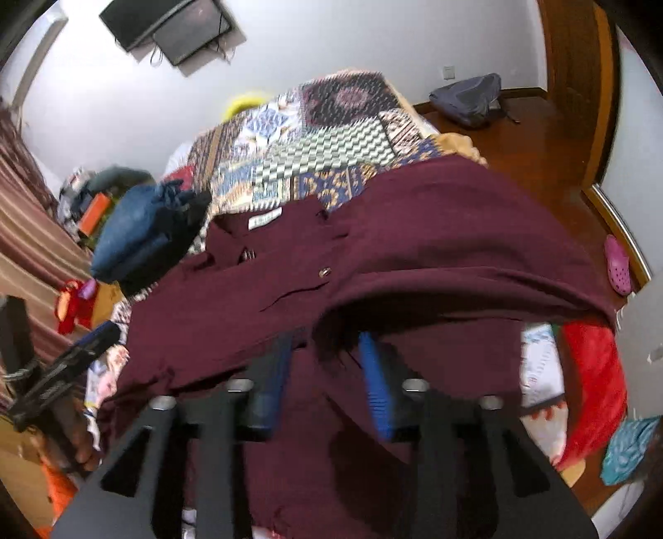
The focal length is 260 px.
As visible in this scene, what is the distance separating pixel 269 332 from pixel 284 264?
0.262 feet

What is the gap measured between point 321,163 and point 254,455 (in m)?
0.46

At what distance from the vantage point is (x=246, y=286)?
11.88 inches

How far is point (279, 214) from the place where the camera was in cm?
39.8

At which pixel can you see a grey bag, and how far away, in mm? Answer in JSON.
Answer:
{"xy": [468, 99], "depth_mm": 963}

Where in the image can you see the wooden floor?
(551, 165)

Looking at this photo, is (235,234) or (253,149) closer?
(235,234)

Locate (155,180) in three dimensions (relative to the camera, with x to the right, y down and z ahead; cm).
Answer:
(-125.9, -70.5, 152.0)

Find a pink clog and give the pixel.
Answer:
[617,265]

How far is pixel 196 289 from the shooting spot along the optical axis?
1.190 ft

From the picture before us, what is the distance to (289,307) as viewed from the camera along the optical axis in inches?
9.37

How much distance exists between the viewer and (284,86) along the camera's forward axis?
46.00 inches

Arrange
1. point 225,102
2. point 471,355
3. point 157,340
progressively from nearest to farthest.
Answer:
point 471,355, point 157,340, point 225,102

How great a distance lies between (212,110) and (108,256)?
50.88 inches

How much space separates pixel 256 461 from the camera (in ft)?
0.45

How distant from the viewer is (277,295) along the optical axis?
258 mm

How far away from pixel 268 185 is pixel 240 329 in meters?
0.29

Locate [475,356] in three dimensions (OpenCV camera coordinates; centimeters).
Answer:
(10.0, 5.4, 13.9)

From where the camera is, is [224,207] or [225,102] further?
[225,102]

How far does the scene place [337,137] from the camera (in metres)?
0.51
